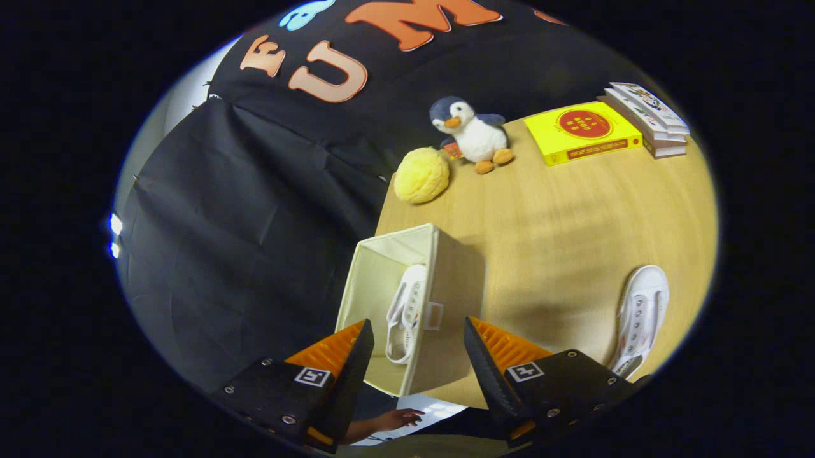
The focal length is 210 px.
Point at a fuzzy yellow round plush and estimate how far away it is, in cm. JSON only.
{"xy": [423, 172], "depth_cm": 48.5}
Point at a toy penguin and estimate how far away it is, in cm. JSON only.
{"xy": [476, 131], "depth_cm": 39.8}
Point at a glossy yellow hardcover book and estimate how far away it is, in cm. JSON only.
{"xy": [567, 135], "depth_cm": 30.1}
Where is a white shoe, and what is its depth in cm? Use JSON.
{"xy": [403, 312], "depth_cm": 38.7}
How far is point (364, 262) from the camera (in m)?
0.386
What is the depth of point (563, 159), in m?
0.322
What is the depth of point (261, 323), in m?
0.665
